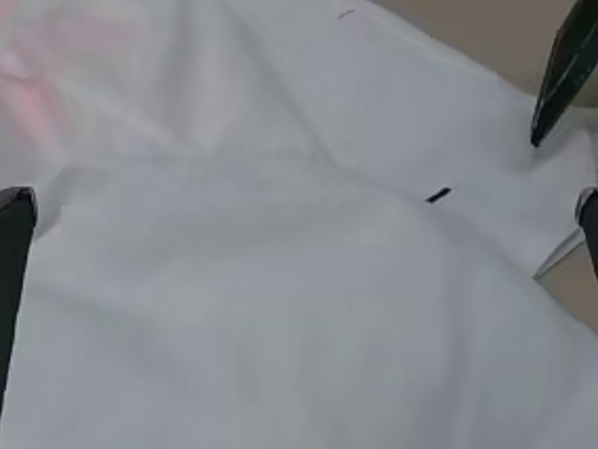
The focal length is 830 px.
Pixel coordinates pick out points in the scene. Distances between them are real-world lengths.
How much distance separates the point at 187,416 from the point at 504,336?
98mm

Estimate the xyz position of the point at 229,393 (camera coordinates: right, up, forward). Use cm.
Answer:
(-2.1, -5.0, 25.0)

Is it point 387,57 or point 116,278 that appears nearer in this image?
point 116,278

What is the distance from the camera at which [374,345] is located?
10.23 inches

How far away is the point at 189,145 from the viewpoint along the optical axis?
0.326 metres

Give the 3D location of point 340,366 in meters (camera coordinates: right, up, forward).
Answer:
(0.012, -0.042, 0.255)

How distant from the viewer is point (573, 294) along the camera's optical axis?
27.8 cm

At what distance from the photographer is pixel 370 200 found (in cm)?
29.8

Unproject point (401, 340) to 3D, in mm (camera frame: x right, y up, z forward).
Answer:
(31, -35, 260)

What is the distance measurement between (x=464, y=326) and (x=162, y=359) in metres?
0.093

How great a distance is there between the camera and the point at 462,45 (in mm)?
390

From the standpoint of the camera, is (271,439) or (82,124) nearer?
(271,439)

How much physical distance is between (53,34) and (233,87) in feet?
0.345

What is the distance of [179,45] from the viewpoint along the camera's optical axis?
371 millimetres

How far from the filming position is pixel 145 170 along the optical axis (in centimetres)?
31.6

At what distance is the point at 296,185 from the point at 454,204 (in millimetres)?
56

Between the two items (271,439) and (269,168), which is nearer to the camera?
(271,439)

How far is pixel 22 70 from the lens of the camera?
1.220 ft

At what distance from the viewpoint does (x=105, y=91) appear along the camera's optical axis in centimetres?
35.3

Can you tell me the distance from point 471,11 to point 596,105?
8.7 cm

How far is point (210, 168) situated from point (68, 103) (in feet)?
0.262
